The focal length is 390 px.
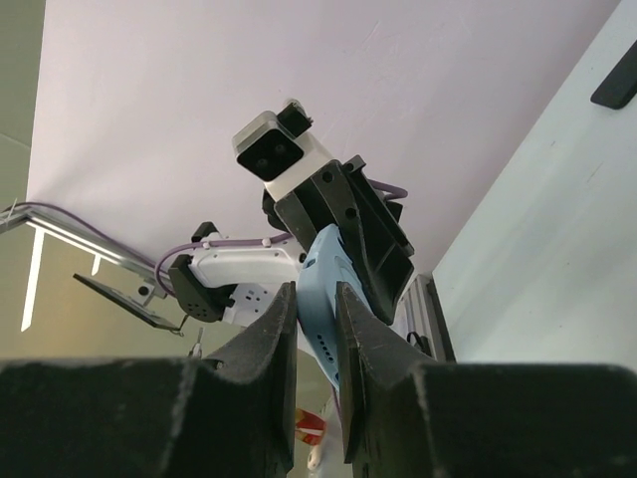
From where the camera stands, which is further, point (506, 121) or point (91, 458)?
point (506, 121)

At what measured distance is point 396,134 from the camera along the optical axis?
30.06 inches

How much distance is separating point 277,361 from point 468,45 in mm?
764

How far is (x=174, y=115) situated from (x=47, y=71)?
0.899 ft

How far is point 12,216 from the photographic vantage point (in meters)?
0.886

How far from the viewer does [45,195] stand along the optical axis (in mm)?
913

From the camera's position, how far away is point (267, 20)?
2.314ft

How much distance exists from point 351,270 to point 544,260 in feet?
1.191

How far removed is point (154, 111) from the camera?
79.6cm

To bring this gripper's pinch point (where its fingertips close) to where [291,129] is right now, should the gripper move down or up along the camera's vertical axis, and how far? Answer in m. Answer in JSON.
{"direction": "up", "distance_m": 0.101}

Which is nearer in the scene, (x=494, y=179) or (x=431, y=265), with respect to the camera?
(x=494, y=179)

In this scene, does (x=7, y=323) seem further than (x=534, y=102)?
Yes

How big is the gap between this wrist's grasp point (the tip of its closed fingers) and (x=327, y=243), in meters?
0.073

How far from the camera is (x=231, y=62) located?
74.1cm

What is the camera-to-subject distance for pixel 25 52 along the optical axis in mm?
1009

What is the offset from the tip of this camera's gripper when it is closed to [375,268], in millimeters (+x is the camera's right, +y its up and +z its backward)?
(37, -2, -119)

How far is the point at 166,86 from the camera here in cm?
77.2

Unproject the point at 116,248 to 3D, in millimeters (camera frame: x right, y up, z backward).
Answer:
(-502, -17, -942)

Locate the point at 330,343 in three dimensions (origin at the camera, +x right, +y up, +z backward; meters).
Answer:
(0.003, -0.037, -0.143)

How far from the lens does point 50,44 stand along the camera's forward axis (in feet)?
2.506

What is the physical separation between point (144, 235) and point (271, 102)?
44.5 centimetres

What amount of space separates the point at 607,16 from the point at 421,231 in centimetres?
48.3

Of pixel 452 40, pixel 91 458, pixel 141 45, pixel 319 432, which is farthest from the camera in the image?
pixel 319 432

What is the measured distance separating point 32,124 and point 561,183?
102.9cm

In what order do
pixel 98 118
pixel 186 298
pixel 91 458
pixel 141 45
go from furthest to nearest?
pixel 98 118 → pixel 141 45 → pixel 186 298 → pixel 91 458

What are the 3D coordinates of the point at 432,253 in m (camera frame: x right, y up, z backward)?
(0.242, -0.027, -0.860)

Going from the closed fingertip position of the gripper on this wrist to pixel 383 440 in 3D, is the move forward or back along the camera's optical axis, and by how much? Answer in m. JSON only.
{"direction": "back", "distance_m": 0.095}
